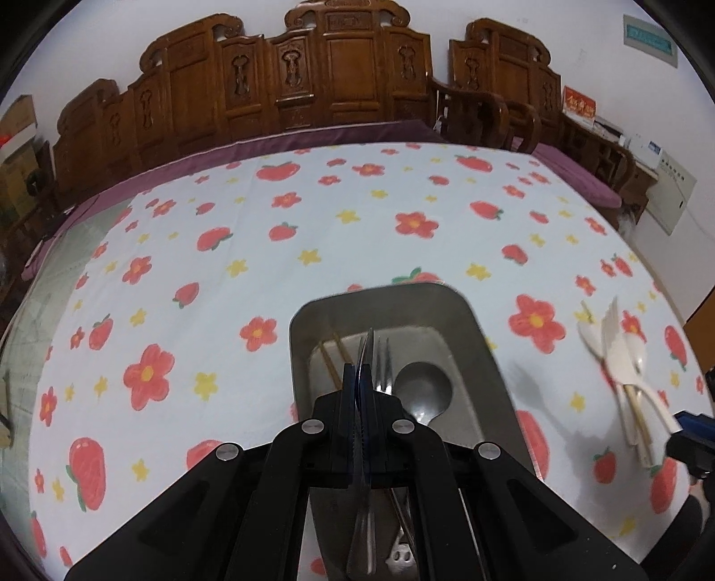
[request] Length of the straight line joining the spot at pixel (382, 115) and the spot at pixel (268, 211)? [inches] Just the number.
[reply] 36.9
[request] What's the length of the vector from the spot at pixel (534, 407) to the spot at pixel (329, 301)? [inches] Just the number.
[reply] 7.4
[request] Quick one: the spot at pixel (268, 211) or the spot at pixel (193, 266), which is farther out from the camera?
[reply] spot at pixel (268, 211)
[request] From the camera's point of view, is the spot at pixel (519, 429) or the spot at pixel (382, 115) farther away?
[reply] spot at pixel (382, 115)
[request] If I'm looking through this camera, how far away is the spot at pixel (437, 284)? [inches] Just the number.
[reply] 7.4
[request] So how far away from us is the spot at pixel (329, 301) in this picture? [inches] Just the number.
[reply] 7.3
